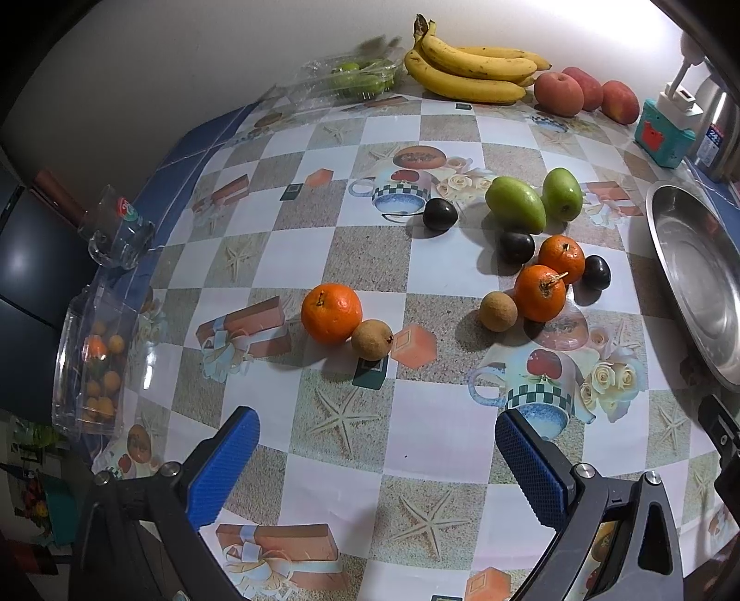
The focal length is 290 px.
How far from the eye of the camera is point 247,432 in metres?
0.094

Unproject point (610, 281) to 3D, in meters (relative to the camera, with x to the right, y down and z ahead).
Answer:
(0.177, -0.033, 0.157)

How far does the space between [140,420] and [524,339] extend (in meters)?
0.357

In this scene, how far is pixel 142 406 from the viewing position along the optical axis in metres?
0.212

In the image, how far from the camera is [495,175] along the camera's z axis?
22.3 cm

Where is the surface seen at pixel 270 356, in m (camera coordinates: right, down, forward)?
(-0.078, 0.023, 0.201)

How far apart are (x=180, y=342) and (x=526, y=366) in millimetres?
291

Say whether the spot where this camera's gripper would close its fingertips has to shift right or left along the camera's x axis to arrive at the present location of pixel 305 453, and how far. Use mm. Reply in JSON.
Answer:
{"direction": "left", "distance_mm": 46}

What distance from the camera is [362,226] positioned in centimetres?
22.8

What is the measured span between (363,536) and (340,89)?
1.646 ft

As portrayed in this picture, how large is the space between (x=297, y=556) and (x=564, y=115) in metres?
0.558

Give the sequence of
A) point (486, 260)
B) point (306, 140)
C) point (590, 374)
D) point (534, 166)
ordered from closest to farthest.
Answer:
point (590, 374) < point (486, 260) < point (534, 166) < point (306, 140)

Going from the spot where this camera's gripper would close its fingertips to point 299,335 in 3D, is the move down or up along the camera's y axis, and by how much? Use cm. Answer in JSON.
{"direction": "up", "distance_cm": 2.7}

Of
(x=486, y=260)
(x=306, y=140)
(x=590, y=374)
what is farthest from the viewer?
(x=306, y=140)

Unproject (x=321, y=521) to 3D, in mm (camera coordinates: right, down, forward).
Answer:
(-35, 129, 152)

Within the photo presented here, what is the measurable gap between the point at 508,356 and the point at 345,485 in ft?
0.437

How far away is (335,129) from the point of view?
288 millimetres

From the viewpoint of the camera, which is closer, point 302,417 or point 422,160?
point 302,417

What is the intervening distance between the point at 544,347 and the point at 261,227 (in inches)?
10.49

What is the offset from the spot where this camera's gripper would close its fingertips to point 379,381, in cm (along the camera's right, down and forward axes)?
(0.3, 0.1, 4.9)

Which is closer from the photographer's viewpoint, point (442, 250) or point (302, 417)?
point (302, 417)

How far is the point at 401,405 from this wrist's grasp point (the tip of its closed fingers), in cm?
4.7

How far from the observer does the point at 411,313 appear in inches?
7.60

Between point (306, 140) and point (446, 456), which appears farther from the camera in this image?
point (306, 140)

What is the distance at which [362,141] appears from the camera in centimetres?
27.1

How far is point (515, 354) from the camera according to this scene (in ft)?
0.552

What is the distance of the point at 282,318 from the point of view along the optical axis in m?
0.211
